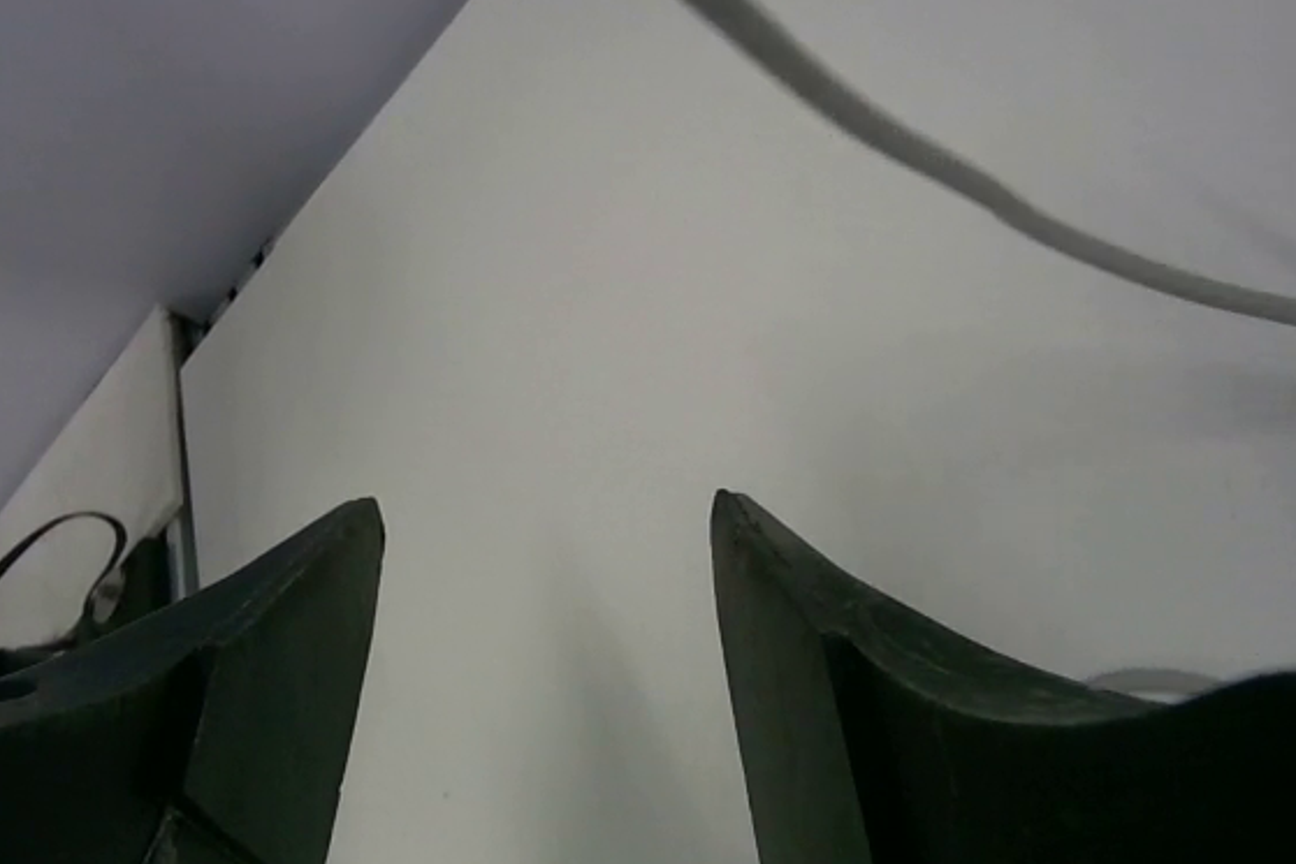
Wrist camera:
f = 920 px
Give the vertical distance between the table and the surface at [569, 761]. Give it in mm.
0 mm
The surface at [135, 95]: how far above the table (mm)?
78 mm
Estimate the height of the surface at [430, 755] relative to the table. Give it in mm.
0 mm
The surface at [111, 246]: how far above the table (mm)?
41 mm
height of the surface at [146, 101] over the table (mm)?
71 mm
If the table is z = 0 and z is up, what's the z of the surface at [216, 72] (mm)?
51 mm
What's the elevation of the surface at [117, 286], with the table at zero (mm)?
24 mm
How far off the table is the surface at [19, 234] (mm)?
86 mm
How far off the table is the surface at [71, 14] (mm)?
124 mm
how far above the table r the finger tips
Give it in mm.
87 mm
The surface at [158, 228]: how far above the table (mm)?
25 mm
